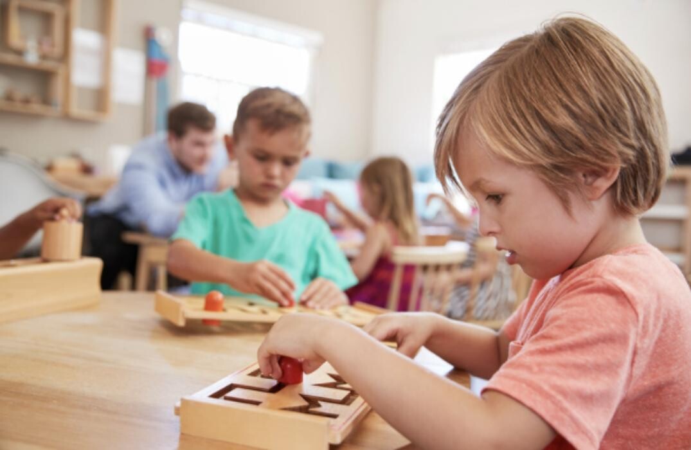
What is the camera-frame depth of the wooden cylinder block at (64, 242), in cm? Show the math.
Opposite edges: (41, 240), (82, 240)
Physical span across the line of sight ≈ 7.3 cm
Span in the image = 82 - 41 = 41 px
Focal length ≈ 630 px
Distance from the camera = focal length × physical span / span in the image = 630 × 7.3 / 41 = 112.2 cm
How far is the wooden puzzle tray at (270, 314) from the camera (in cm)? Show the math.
Opposite edges: (153, 308), (369, 323)
Physical span across the line of sight ≈ 35.0 cm
Span in the image = √((369 - 153)² + (323 - 308)²) = 217 px
Distance from the camera = focal length × physical span / span in the image = 630 × 35.0 / 217 = 101.6 cm
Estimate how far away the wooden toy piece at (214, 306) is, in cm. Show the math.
Opposite edges: (214, 290), (212, 326)
Physical span across the line of sight ≈ 5.7 cm
Span in the image = √((214 - 212)² + (326 - 290)²) = 36 px
Distance from the camera = focal length × physical span / span in the image = 630 × 5.7 / 36 = 99.8 cm
